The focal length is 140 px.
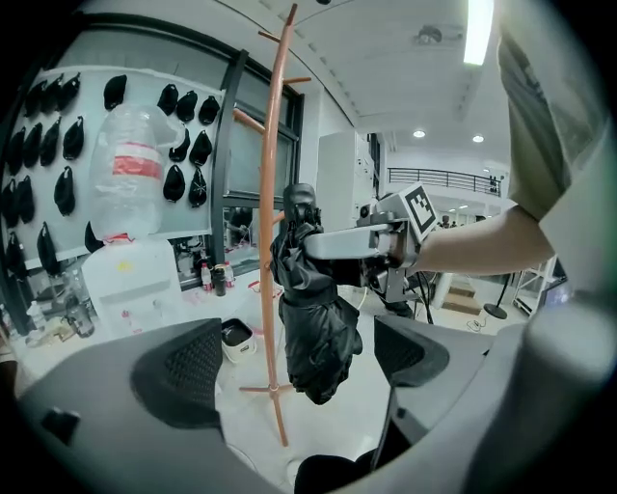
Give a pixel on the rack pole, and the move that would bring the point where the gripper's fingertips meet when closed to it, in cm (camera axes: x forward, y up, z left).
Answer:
(267,232), offset (21.7, 8.6, 9.6)

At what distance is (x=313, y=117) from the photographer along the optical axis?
1.36 meters

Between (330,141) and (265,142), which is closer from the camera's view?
(265,142)

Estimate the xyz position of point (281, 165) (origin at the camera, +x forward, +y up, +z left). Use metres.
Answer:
(1.466, 0.889, 0.271)

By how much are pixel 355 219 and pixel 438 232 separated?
1.32 metres

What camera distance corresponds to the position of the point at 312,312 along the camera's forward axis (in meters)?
0.14

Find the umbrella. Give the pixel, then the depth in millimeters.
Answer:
(314, 310), 143 millimeters

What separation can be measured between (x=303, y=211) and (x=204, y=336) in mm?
145

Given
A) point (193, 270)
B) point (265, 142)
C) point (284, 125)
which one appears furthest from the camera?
point (284, 125)

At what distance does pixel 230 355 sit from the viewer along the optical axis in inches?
27.32

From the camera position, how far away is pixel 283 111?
1.39 metres

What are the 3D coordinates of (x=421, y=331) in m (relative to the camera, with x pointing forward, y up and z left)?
(0.070, -0.054, -0.074)

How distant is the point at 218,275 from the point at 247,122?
902 millimetres

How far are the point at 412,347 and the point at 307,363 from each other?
117 mm

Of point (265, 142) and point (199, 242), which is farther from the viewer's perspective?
point (199, 242)

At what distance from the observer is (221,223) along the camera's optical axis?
39.87 inches

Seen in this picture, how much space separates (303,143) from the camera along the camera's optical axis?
149.8cm

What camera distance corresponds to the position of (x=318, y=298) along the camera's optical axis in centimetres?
14.3

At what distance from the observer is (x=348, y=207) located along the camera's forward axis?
4.368ft
